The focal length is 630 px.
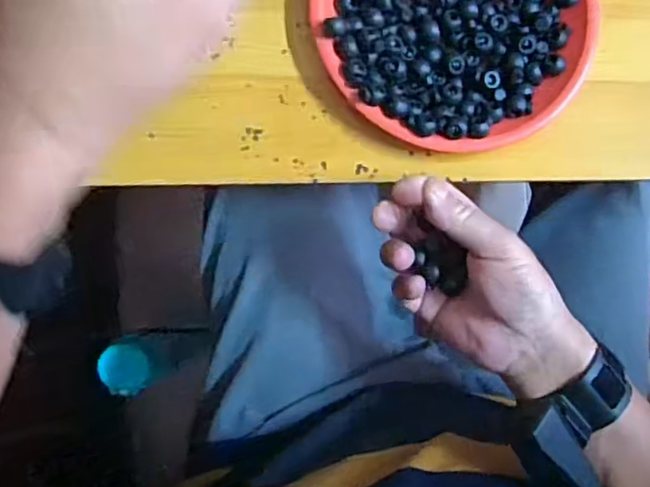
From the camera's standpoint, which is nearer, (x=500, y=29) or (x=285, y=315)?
(x=500, y=29)

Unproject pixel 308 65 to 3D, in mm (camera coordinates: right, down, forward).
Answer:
(-9, -126, 458)

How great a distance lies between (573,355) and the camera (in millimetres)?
354

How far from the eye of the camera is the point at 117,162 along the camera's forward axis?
45.6cm

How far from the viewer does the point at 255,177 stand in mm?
462

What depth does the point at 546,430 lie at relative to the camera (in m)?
0.329

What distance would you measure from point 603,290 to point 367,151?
0.287 m

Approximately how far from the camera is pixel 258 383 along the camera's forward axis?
1.695ft

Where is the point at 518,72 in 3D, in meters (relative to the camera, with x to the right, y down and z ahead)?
(0.134, -0.121, 0.420)

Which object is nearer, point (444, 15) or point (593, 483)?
point (593, 483)

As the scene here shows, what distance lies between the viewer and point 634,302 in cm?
56.6

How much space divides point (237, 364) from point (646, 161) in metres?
0.361

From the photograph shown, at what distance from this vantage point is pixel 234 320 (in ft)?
1.723

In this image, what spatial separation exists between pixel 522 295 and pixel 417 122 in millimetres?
141

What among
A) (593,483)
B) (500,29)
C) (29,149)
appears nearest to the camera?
(29,149)

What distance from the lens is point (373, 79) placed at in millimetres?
430

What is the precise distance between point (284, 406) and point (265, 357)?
0.133ft

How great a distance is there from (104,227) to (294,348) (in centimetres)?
53.8

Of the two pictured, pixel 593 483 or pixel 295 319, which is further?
pixel 295 319

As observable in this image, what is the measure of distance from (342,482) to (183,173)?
0.750 feet

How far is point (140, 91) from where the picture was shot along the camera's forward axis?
0.263m

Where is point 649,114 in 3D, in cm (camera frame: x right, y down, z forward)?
(25.3, -10.2, 44.9)

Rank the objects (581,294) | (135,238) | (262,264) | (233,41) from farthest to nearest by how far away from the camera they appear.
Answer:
(135,238) > (581,294) > (262,264) > (233,41)
